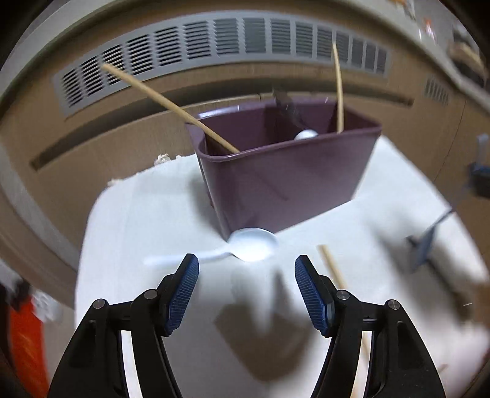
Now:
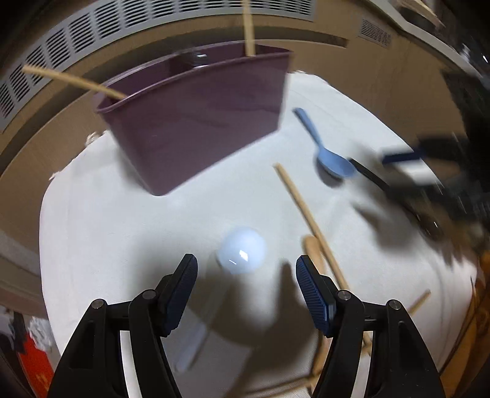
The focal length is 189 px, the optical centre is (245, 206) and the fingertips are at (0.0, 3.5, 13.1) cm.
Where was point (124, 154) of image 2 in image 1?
[209, 197]
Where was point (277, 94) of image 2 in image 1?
[361, 165]
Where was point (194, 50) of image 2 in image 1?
[289, 103]
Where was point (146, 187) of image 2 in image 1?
[222, 234]
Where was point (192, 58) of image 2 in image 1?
[289, 114]
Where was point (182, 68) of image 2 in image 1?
[275, 118]
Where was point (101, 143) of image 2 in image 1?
[173, 167]
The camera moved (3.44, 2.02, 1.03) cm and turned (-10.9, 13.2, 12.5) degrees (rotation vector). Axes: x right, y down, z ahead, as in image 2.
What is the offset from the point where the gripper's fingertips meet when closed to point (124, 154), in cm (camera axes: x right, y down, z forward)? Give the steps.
Same point in image 1: (209, 197)
Lens distortion: too large to triangulate
Estimated depth ~ 12.1 cm
Right of the camera ~ -9.5 cm
Down from the camera ~ -4.1 cm
Offset = (right, down, depth) - fingertips = (-9.5, -4.1, 12.1) - (0.0, 3.5, 13.1) = (-9.5, -7.6, -1.0) cm
Between the fingers? no
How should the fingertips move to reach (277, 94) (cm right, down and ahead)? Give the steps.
Same point in image 1: (361, 165)
Lens distortion: too large to triangulate
Estimated depth ~ 17.0 cm
Right of the camera ~ 3.3 cm
Down from the camera ~ -11.8 cm
Offset = (right, down, depth) - fingertips = (3.3, -11.8, 17.0) - (0.0, 3.5, 13.1) = (3.3, -15.3, 3.9) cm
Between the fingers? no
